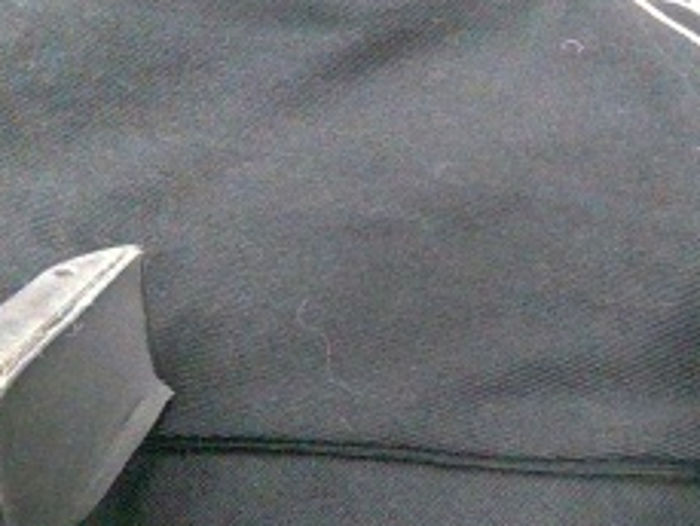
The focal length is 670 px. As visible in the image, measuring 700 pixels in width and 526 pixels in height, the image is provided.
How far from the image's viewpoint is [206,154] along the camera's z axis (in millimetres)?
107

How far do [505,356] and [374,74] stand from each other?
5.6cm

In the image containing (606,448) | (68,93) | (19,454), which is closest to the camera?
(19,454)

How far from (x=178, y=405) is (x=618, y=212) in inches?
2.77

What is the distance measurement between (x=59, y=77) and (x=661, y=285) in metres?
0.100

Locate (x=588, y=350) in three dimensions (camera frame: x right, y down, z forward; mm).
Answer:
(33, 12, 92)

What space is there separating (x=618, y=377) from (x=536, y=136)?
0.041 meters

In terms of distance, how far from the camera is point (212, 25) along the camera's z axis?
11.9 cm

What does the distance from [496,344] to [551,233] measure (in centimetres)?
2.0

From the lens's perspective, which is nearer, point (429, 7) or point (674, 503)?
point (674, 503)

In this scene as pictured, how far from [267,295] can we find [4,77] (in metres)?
0.058

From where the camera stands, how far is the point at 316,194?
0.102m

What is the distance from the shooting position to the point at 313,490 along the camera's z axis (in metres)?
0.087

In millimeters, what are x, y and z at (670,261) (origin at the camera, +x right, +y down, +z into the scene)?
(47, 0, 95)

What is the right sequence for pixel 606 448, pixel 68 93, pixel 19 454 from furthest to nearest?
pixel 68 93 > pixel 606 448 > pixel 19 454

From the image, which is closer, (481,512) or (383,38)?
(481,512)

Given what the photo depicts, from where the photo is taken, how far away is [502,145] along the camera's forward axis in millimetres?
106

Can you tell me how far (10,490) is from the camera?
0.064 metres

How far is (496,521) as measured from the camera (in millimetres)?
84

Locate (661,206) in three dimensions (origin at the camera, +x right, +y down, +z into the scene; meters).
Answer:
(0.048, -0.009, 0.100)

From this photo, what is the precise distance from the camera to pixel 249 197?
0.338 ft

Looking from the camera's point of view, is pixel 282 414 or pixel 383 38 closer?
pixel 282 414

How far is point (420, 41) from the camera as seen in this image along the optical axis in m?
0.122
